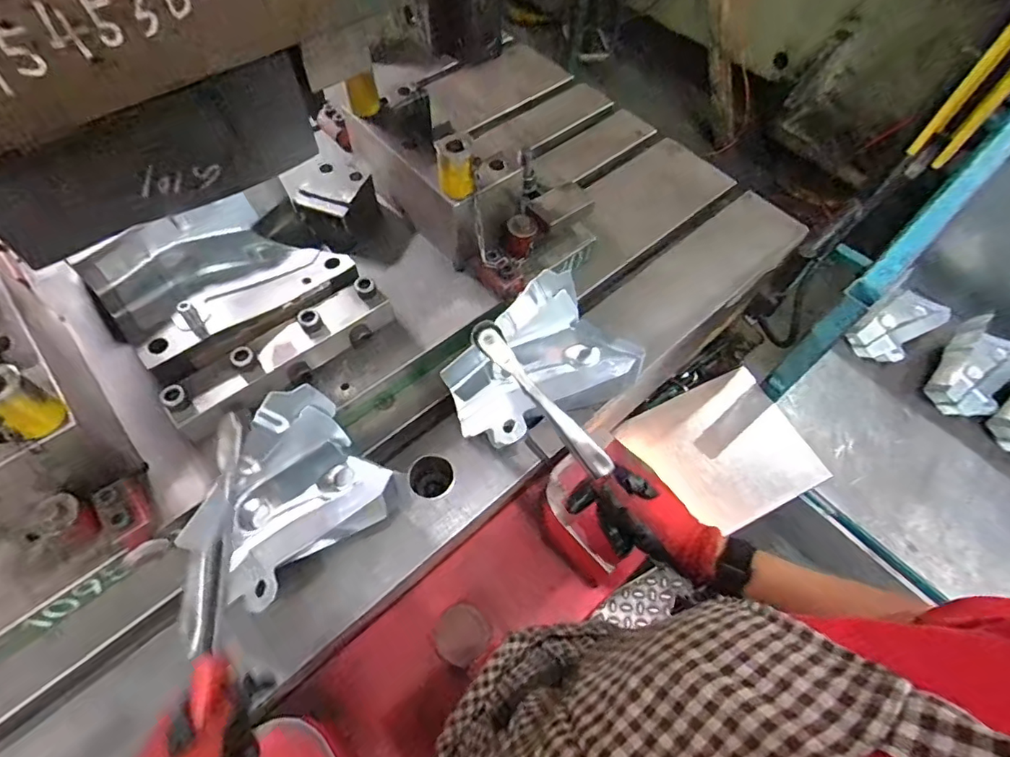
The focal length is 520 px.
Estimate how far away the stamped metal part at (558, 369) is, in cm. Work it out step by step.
Edge pixels: (466, 437), (589, 323)
Physical size parallel to the image plane ≈ 19.9 cm
Size in the image = sqrt((589 - 466)^2 + (437 - 323)^2) = 168 px
Distance = focal length * physical size / size in the image = 520 * 19.9 / 168 = 61.6 cm
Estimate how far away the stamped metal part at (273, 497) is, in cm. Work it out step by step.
Edge pixels: (175, 544), (336, 407)
Physical size parallel to the image plane ≈ 21.7 cm
Size in the image = sqrt((336 - 175)^2 + (544 - 407)^2) = 211 px
Distance = focal length * physical size / size in the image = 520 * 21.7 / 211 = 53.5 cm
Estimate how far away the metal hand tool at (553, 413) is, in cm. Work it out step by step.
Edge pixels: (477, 324), (609, 478)
Physical size parallel to the image plane ≈ 17.9 cm
Size in the image = sqrt((609 - 477)^2 + (478 - 324)^2) = 203 px
Distance = focal length * physical size / size in the image = 520 * 17.9 / 203 = 45.9 cm
